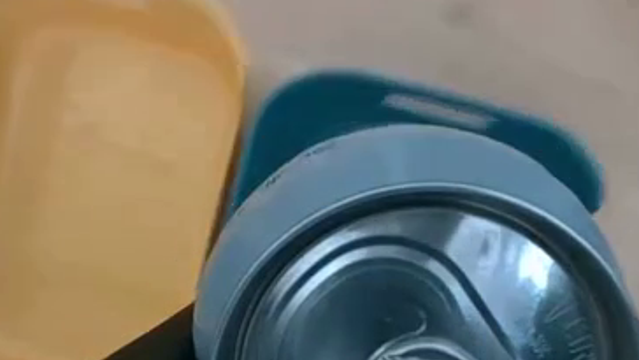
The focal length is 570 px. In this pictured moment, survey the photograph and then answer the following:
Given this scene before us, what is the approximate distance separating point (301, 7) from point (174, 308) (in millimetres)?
170

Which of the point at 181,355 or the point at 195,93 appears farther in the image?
the point at 195,93

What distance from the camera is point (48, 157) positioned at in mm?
302

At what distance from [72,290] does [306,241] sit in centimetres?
26.2

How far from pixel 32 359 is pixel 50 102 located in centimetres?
13.5

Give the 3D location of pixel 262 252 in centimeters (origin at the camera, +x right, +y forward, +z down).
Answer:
(-0.8, 7.8, 1.0)

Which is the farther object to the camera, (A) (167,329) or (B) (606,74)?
(B) (606,74)

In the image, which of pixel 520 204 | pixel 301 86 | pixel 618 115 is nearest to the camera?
pixel 520 204

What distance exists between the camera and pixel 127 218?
30.1 cm

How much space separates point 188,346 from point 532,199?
53 millimetres

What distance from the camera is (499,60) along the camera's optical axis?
30.0 centimetres

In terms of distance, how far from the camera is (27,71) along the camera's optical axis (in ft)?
0.992

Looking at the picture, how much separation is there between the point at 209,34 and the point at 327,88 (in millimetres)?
58

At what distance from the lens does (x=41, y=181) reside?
302 mm

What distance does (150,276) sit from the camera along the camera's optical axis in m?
0.301

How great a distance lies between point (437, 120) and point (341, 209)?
172 mm

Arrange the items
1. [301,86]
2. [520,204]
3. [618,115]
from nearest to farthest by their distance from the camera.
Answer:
[520,204]
[301,86]
[618,115]

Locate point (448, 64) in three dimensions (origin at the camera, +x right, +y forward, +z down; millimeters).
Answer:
(68, 300, -60)

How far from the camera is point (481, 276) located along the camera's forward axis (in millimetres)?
77

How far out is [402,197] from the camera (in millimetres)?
77

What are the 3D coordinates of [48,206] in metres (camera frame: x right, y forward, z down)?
(-0.141, 0.302, 0.014)

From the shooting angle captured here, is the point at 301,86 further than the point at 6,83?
No

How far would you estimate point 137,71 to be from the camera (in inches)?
11.90
